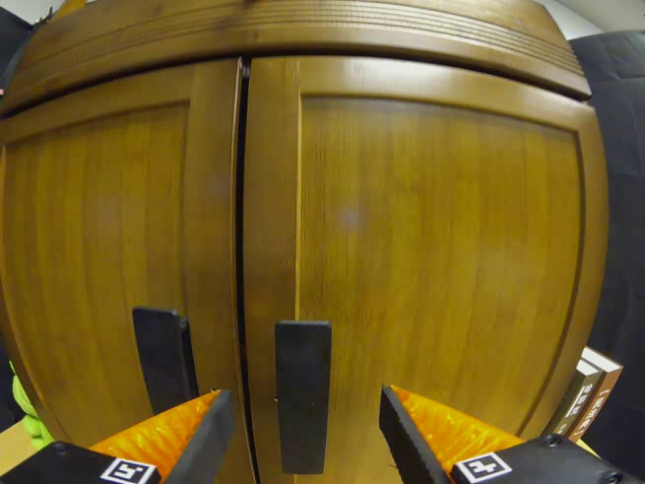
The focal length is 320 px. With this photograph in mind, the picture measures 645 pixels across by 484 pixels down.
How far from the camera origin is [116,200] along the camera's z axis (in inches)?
7.24

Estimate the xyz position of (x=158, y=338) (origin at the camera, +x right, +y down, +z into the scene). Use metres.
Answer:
(-0.097, 0.065, 0.161)

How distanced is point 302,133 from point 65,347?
0.28 meters

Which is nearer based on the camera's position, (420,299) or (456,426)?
(456,426)

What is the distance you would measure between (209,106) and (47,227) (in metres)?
0.17

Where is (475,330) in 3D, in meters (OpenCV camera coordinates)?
(0.106, 0.068, 0.192)

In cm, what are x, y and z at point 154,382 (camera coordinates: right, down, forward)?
(-10.9, 10.4, 16.6)

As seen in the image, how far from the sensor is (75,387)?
0.648ft

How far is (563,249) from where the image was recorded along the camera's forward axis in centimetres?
18.6

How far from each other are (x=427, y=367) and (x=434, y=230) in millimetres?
106

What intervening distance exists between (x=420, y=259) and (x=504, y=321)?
0.282 feet

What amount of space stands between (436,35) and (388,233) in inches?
6.89

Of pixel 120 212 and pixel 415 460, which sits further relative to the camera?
pixel 120 212

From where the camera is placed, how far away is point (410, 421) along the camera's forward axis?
3.99 inches

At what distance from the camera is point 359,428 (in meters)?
0.20

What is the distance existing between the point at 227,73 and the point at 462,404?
0.32 metres

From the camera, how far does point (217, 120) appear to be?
0.18m

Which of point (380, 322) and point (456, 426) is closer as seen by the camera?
point (456, 426)

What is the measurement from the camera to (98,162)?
18.0cm

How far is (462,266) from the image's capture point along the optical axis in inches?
7.39

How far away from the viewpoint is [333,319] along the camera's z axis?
191 mm
